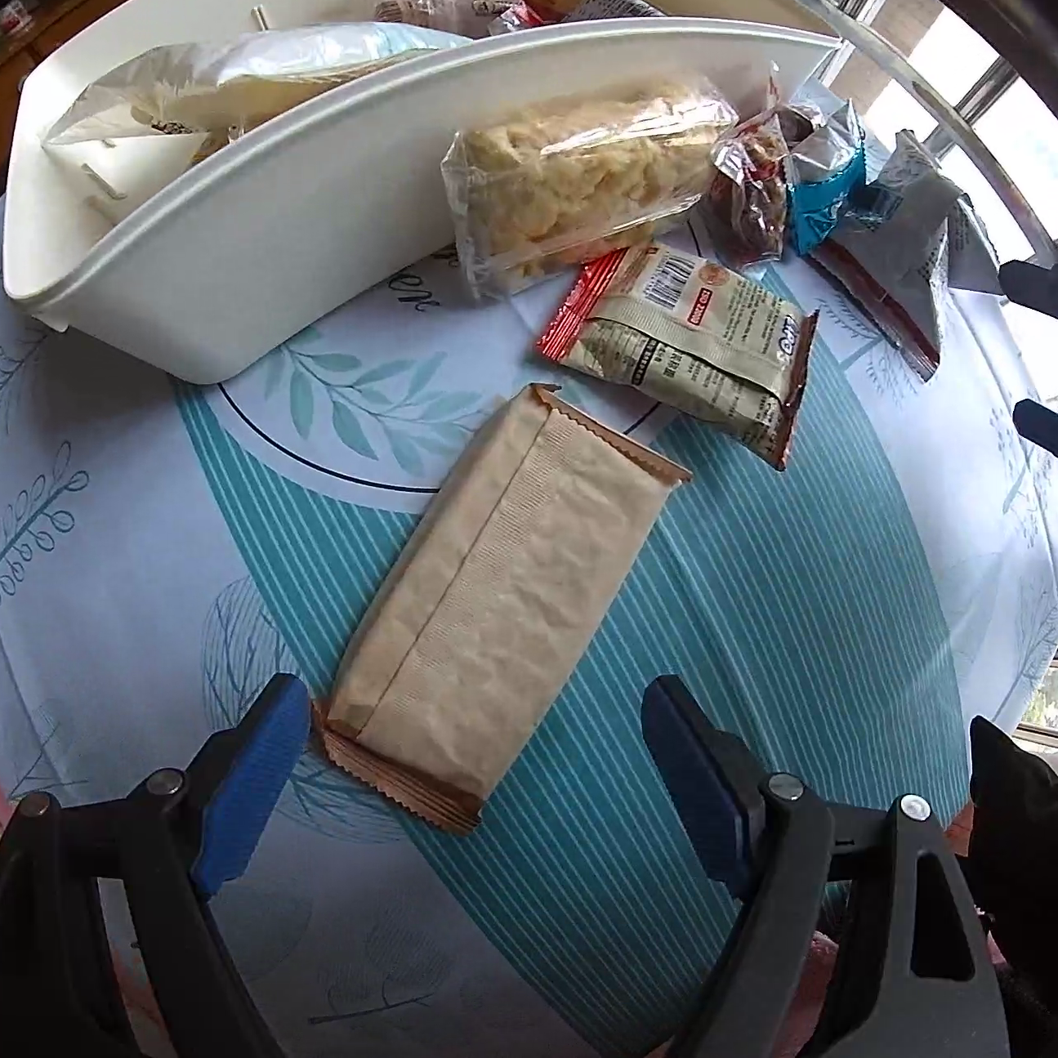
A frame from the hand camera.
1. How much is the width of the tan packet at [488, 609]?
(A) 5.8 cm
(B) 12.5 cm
A
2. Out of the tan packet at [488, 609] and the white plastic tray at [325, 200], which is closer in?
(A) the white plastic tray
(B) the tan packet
A
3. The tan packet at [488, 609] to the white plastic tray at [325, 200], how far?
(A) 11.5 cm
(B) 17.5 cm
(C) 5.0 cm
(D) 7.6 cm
A
